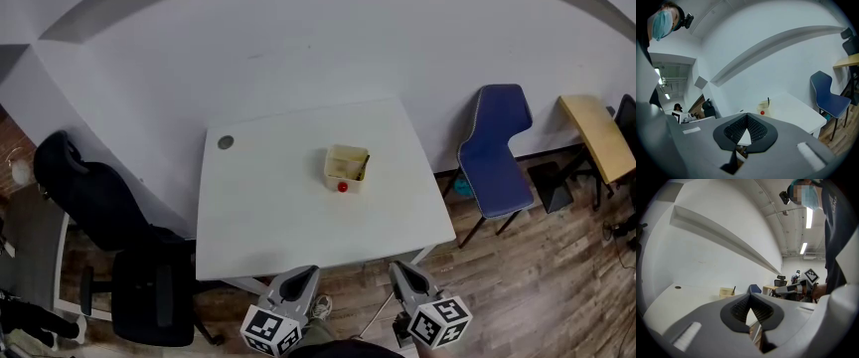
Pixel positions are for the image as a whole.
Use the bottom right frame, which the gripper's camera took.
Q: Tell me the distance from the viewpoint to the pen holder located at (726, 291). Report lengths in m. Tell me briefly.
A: 0.38 m, roughly.
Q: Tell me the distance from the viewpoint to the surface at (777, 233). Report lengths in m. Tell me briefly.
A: 2.04 m, roughly.
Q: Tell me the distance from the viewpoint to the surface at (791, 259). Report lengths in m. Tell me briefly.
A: 3.66 m, roughly.
